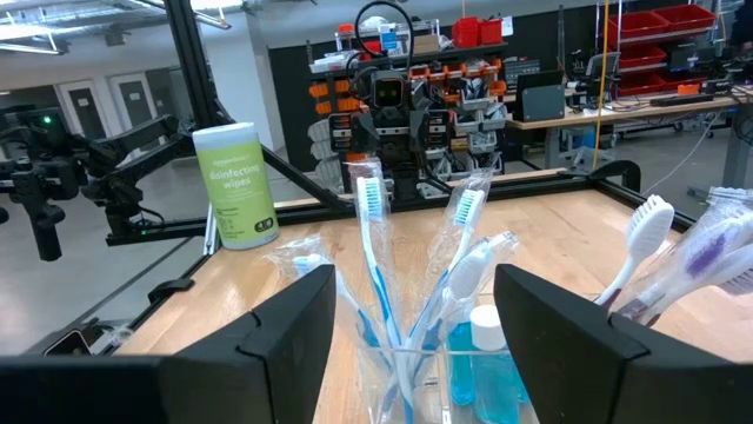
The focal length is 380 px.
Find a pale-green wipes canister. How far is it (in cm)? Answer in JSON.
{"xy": [228, 146], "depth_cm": 61.4}
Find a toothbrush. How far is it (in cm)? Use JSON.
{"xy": [652, 218], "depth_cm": 17.8}
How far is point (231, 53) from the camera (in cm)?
503.7
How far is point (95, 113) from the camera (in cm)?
497.1
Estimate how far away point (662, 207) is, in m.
0.17
